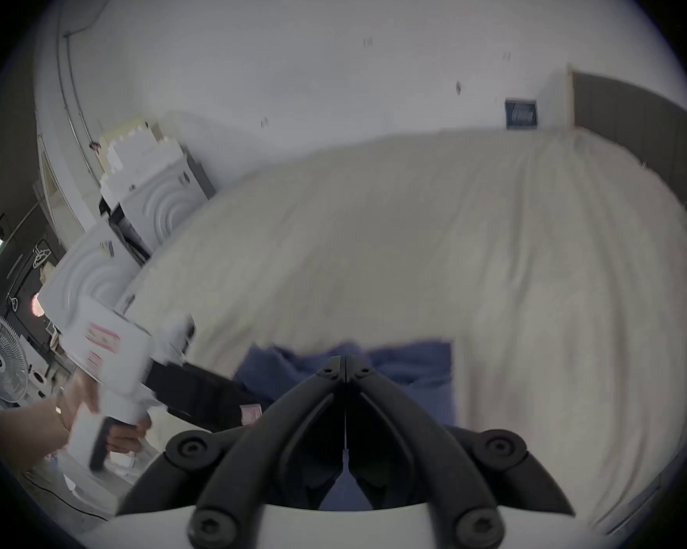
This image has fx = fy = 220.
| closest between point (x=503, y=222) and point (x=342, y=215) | Point (x=503, y=222). |
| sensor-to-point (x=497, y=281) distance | 8 in. |
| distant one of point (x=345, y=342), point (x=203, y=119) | Point (x=203, y=119). |
